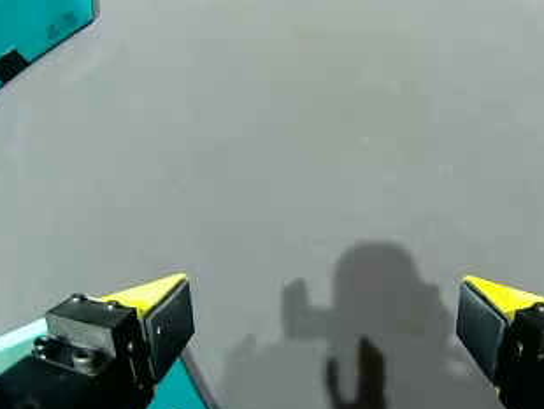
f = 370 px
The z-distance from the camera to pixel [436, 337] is 27.8 centimeters.
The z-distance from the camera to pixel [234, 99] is 36.4 centimeters.
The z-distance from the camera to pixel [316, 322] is 30.1 centimeters.
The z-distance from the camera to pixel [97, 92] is 40.2 centimeters.
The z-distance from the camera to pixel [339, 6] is 37.2 centimeters.
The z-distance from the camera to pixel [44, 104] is 41.6 centimeters.
